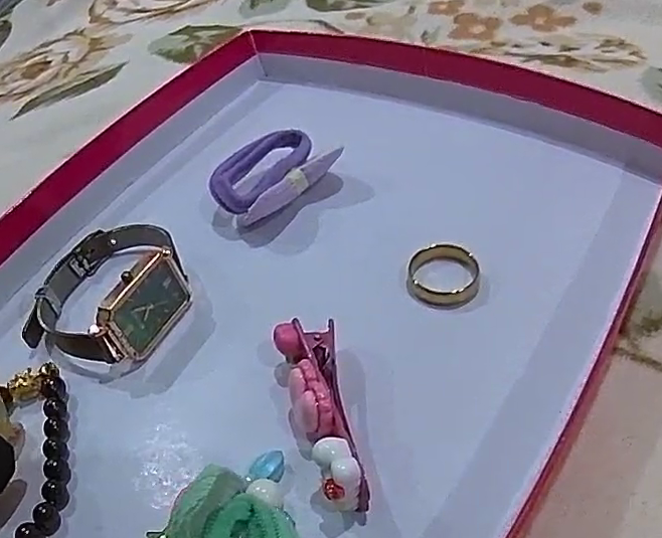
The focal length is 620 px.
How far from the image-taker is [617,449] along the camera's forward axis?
14.1 cm

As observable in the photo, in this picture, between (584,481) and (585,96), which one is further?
(585,96)

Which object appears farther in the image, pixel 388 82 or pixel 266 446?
pixel 388 82

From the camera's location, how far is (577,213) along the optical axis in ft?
0.673

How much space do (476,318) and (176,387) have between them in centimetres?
9.0

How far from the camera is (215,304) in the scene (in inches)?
7.76

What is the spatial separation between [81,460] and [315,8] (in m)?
0.349

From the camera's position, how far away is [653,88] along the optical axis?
0.271 meters

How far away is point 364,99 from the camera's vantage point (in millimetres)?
274

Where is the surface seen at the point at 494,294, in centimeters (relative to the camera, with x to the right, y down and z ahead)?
(4.9, 0.6, 18.4)

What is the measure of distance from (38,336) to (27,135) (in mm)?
236

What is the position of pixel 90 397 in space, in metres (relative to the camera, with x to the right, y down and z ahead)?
(-0.074, 0.038, 0.177)

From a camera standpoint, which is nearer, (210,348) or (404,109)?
(210,348)

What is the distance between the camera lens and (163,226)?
0.757 feet

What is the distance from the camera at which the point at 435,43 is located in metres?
0.345

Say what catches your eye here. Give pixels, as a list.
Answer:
- black bead bracelet (25, 506)

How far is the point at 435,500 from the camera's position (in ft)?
0.457

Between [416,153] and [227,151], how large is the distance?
7.9 cm
